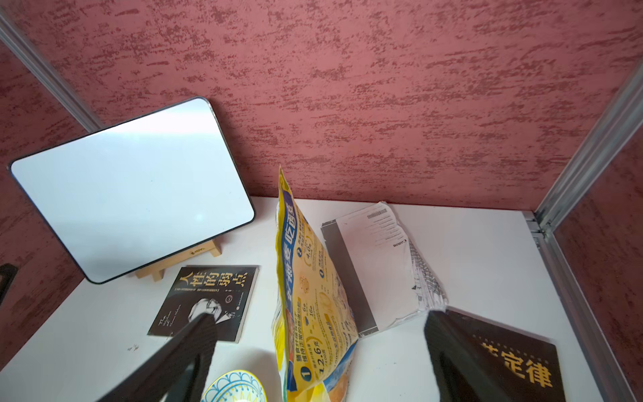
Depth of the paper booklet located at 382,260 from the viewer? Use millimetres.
487 millimetres
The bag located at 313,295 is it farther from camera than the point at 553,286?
no
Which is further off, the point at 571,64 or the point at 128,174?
the point at 128,174
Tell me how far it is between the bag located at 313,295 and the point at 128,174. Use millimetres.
491 millimetres
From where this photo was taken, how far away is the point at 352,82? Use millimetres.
429 millimetres
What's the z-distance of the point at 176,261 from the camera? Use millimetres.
548 millimetres
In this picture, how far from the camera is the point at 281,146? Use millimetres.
580 millimetres
